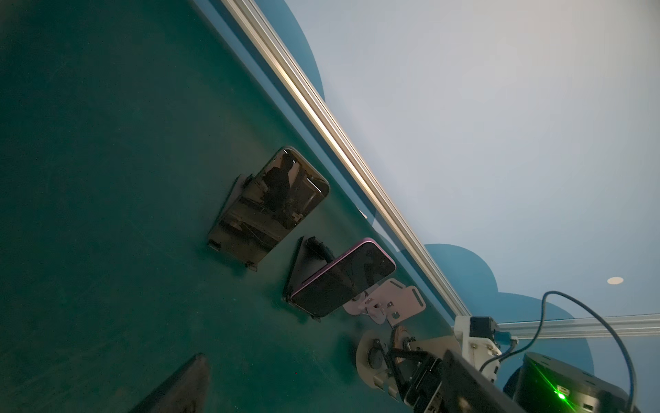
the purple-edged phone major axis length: 14.4 centimetres
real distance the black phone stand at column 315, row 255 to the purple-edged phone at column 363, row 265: 12.7 centimetres
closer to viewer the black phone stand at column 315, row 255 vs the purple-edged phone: the purple-edged phone
